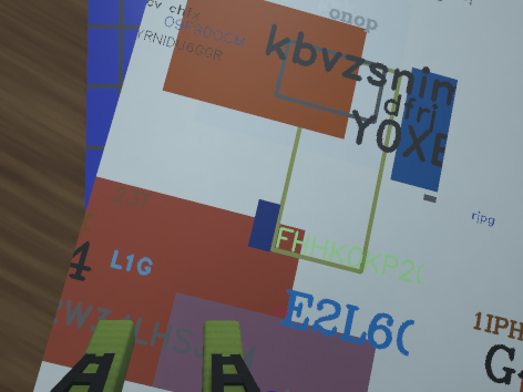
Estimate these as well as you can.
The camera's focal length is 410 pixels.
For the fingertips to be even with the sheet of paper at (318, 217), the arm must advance 67 mm.
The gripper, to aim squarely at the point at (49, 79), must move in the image up.
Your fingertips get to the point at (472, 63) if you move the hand 125 mm to the right, 63 mm up and 103 mm forward.
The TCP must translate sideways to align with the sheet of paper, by 54 mm to the right.
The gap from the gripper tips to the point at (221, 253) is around 60 mm.
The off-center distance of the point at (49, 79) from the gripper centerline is 54 mm to the left.
